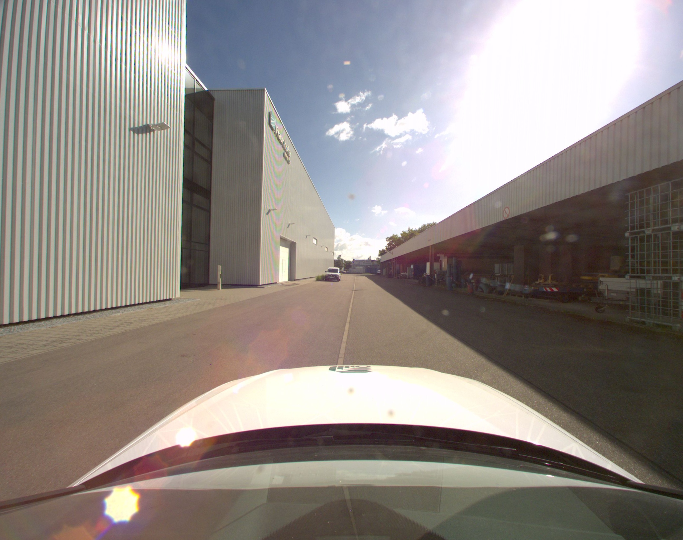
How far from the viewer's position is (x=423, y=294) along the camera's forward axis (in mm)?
15204

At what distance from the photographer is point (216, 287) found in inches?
710

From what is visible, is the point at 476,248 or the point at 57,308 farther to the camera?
the point at 476,248

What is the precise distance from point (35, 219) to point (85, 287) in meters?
1.86

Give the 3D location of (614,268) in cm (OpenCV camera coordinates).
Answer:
(1184, -2, 1128)

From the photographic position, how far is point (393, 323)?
718cm

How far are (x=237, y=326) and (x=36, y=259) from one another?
14.6 ft

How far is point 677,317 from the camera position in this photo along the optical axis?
585cm

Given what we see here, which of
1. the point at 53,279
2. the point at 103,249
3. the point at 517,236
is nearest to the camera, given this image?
the point at 53,279

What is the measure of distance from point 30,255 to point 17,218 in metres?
0.78

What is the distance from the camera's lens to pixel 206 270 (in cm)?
1879

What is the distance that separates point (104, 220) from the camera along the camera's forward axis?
711cm

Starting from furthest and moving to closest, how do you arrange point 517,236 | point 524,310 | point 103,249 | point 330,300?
point 517,236 > point 330,300 > point 524,310 > point 103,249

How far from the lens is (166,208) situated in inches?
370

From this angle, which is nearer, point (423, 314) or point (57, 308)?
point (57, 308)

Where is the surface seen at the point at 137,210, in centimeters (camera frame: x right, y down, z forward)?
(-666, -183, 813)

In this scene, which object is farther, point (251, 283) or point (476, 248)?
point (476, 248)

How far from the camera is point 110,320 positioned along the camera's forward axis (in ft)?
20.9

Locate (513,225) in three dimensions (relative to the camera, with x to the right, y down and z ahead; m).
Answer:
(13.57, -3.47, 20.76)

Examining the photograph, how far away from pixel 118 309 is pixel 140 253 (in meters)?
1.82

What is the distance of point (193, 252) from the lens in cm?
1877

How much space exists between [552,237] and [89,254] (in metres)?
31.5

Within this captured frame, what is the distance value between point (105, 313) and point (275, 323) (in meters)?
4.64
